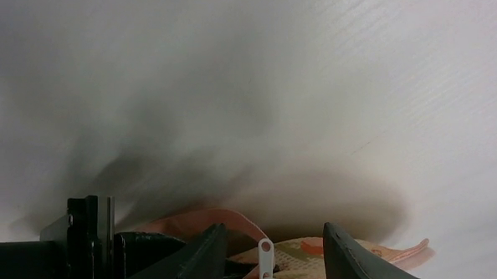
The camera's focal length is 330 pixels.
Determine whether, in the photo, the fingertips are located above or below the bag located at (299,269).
above

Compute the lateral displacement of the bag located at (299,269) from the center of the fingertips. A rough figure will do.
right by 16 mm

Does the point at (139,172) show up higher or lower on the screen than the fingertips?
higher

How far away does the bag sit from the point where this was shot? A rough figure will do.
about 182 mm

